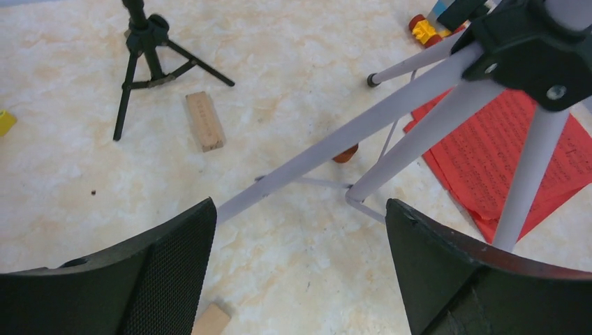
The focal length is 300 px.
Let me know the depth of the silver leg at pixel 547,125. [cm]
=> 15.4cm
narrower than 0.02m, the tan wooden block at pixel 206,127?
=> no
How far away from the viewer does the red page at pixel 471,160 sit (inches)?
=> 17.0in
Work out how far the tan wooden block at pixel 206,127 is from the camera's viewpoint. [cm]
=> 35.9cm
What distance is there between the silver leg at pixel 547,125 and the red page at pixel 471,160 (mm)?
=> 303mm
